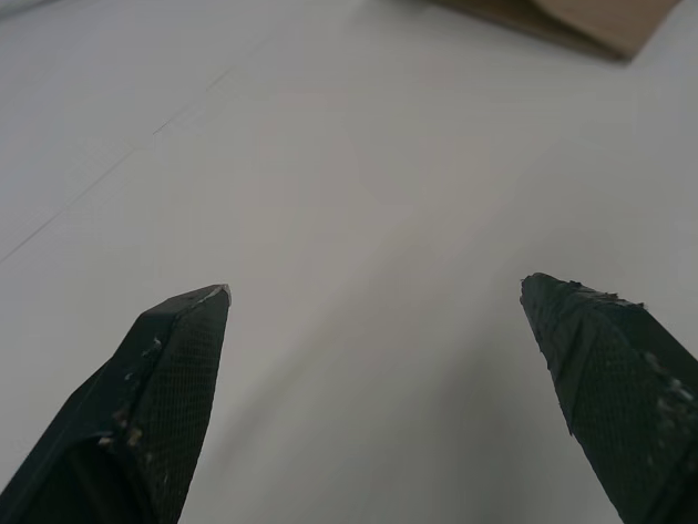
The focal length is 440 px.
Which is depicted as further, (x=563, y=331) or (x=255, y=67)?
(x=255, y=67)

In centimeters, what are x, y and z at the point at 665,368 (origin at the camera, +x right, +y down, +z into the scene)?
(4.4, 1.5, 6.1)

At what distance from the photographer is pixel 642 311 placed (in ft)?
0.24

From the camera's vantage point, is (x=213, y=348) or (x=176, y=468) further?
(x=213, y=348)

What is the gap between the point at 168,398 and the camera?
6.7 cm

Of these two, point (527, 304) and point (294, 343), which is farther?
point (294, 343)

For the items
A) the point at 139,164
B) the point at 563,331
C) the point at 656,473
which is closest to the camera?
the point at 656,473

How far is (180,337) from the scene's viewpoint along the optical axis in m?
0.07

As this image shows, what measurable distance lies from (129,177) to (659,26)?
0.938 ft

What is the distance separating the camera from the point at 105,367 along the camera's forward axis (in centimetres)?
6.4

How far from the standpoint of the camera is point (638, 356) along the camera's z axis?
0.210 ft

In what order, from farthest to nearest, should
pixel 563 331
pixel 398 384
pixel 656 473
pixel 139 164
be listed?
pixel 139 164, pixel 398 384, pixel 563 331, pixel 656 473

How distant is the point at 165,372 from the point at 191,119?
236mm

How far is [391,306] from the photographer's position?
0.16 meters

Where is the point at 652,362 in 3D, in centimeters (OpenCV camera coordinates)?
(4.3, 1.4, 6.2)

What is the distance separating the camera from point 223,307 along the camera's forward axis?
0.315ft

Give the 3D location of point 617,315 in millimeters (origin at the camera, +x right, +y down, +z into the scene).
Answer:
(44, 9, 72)

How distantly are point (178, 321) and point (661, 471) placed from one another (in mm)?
75

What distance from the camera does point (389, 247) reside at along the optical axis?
0.588ft

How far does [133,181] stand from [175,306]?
0.672 feet

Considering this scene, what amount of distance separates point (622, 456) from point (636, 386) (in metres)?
0.01

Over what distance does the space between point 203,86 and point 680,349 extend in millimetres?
286

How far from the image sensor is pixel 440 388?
0.13 meters
